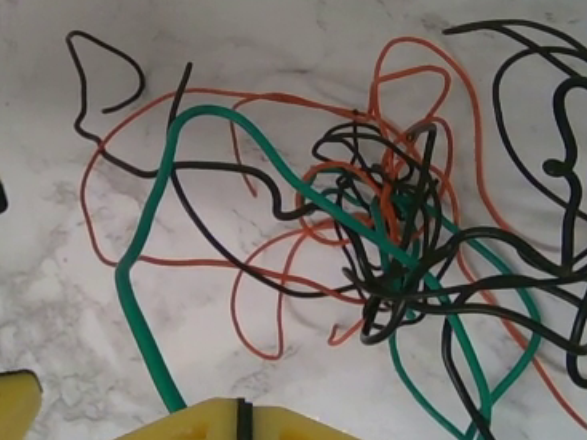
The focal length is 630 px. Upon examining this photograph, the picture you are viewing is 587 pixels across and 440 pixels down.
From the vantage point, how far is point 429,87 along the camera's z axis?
0.823 feet

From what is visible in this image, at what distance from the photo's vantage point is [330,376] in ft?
0.884

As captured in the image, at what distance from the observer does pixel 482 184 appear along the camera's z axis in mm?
238

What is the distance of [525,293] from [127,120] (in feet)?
0.747

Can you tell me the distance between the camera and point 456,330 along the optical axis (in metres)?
0.238

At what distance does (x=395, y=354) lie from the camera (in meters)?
0.252

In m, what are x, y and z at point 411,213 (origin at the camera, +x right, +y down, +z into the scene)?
(0.044, -0.003, 0.241)

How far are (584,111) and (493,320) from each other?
79 mm

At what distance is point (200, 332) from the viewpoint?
310 millimetres

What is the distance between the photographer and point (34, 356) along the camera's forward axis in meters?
0.385

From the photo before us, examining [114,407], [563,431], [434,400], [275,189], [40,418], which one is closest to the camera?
[563,431]

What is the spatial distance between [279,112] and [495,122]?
0.098 m

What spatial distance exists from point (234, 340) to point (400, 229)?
101mm

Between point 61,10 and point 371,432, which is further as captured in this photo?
point 61,10

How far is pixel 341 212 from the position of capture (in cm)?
25.4

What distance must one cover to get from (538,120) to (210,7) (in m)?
0.174

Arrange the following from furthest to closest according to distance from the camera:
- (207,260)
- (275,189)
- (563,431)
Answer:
(207,260), (275,189), (563,431)

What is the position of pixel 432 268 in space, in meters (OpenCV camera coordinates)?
(0.051, 0.018, 0.242)

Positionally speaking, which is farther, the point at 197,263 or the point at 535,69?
the point at 197,263

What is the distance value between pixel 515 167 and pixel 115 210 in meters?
0.215

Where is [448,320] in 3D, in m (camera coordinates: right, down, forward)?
(0.056, 0.037, 0.239)

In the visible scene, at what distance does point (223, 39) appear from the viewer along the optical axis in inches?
12.27

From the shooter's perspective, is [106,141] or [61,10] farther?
[61,10]
